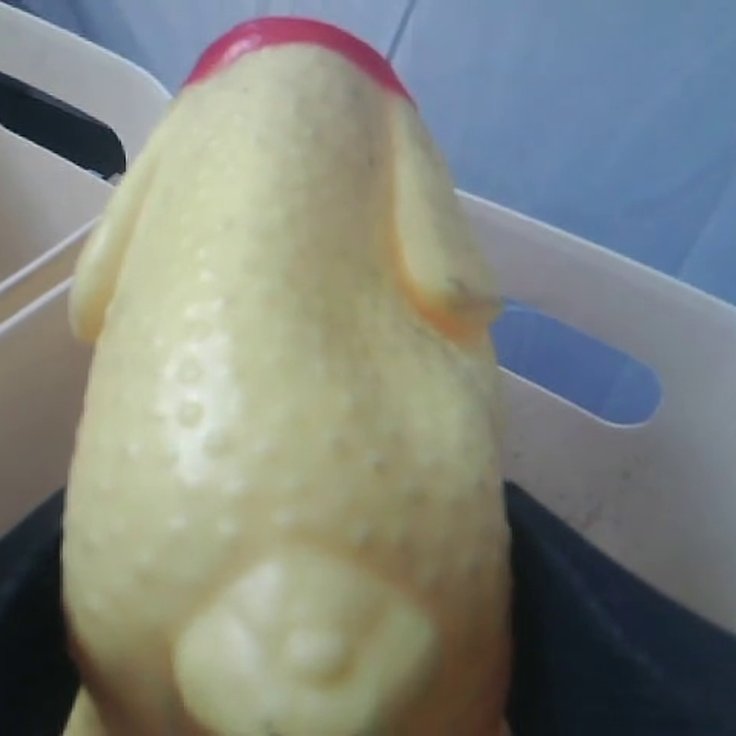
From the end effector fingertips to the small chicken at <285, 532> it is 4.7 centimetres.
